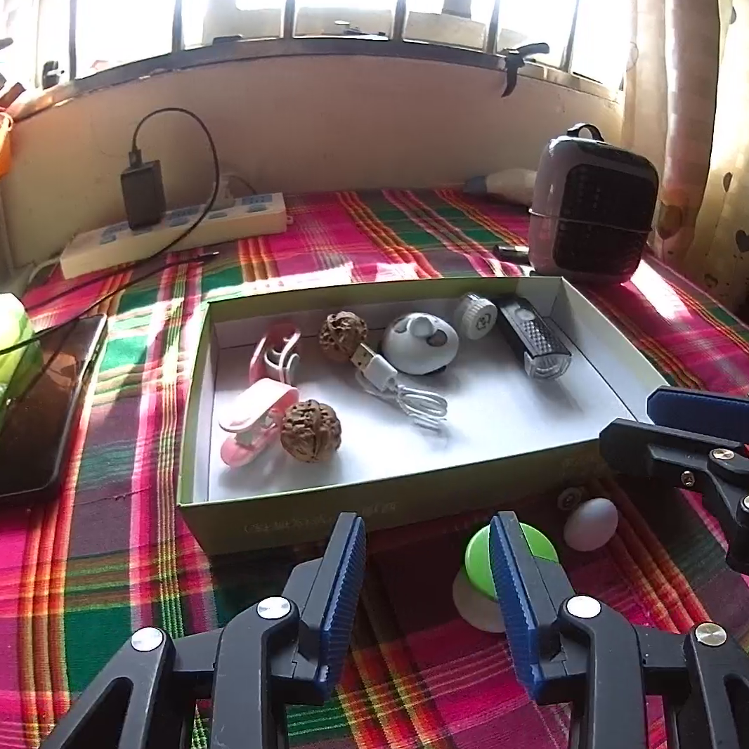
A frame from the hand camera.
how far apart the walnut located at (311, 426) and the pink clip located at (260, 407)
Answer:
The estimated distance from the pink clip located at (260, 407) to the walnut located at (311, 426) is 26 millimetres.
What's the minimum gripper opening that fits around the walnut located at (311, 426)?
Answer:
Edge to edge, the walnut located at (311, 426) spans 26 millimetres.
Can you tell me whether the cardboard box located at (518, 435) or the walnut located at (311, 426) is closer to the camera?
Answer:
When the cardboard box located at (518, 435) and the walnut located at (311, 426) are compared by distance to the camera, the closer is the walnut.
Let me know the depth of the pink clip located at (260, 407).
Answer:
The pink clip located at (260, 407) is at a depth of 182 millimetres.
